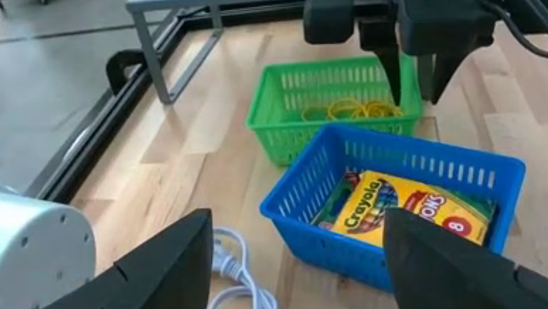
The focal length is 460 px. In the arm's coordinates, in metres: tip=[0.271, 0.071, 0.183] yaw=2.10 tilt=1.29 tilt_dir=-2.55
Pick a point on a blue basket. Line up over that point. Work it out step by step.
Blue basket: pixel (476, 173)
Going straight down, the gripper lands: below the image
Error right in the image ≈ 0.116 m
Error up in the image ≈ 0.176 m
Image right, in the arm's axes = (cos(yaw), sin(yaw)) = (cos(2.10), sin(2.10)) = (-0.505, 0.863)
Image up, in the arm's axes = (-sin(yaw), cos(yaw)) = (-0.863, -0.505)
Move = error right · image right + error up · image up = 0.116 · (-0.505, 0.863) + 0.176 · (-0.863, -0.505) = (-0.210, 0.011) m
Target = tip + move = (0.271, 0.071) + (-0.210, 0.011) = (0.061, 0.082) m
Length of the move = √((-0.210)² + 0.011²) = 0.210 m
Lined up to begin with (within 0.02 m)? 0.210 ≥ 0.02, so no
